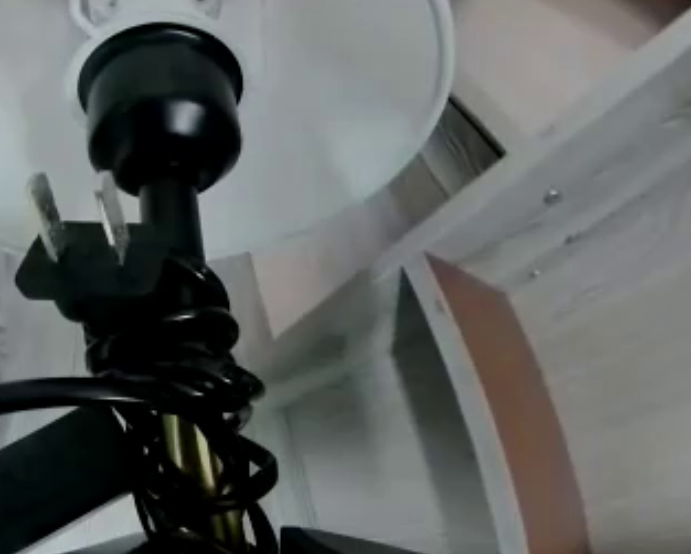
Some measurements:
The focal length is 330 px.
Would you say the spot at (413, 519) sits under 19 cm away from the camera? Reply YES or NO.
NO
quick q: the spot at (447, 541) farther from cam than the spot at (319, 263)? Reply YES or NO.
NO
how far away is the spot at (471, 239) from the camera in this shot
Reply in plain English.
Estimated at 18.5 cm.
